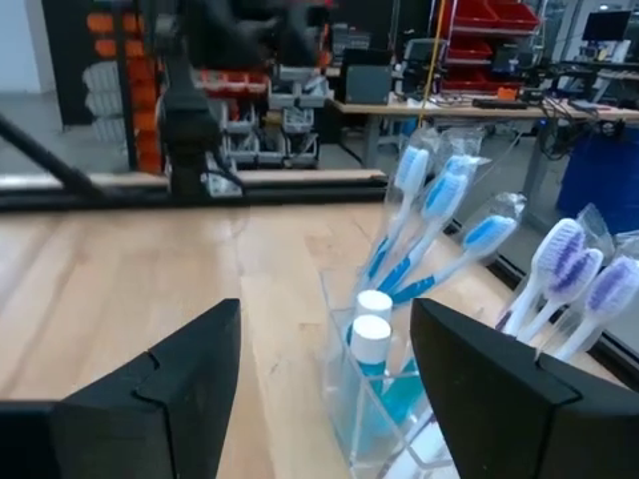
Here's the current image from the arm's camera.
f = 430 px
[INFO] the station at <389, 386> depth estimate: 26 cm
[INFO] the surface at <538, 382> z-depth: 7 cm
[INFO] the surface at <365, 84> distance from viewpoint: 219 cm
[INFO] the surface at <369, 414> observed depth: 26 cm
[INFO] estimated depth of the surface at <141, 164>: 246 cm
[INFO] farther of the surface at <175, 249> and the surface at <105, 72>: The surface at <105, 72>
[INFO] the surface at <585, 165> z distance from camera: 295 cm
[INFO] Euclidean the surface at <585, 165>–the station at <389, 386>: 322 cm
